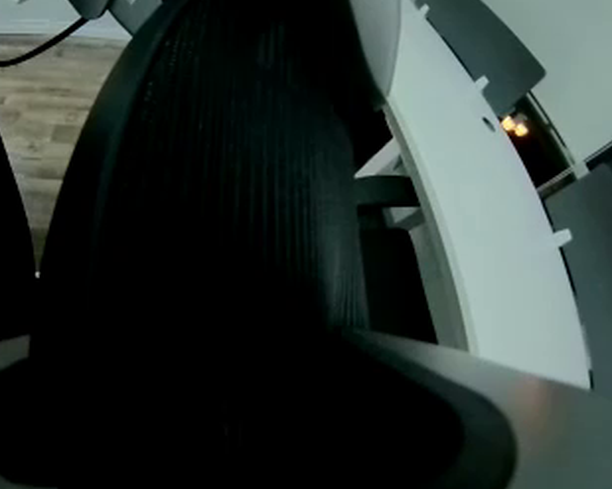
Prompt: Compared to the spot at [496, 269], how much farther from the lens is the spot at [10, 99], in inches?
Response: Estimated 6.6 inches.

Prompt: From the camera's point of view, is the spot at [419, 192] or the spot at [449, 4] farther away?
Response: The spot at [449, 4], I'd say.

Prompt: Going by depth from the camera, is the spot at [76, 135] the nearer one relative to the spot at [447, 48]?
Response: Yes

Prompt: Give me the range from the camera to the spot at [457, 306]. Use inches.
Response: Roughly 24.2 inches.

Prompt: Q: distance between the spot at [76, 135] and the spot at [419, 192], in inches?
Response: ~53.3 inches

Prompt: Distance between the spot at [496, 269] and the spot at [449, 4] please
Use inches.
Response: 48.1 inches

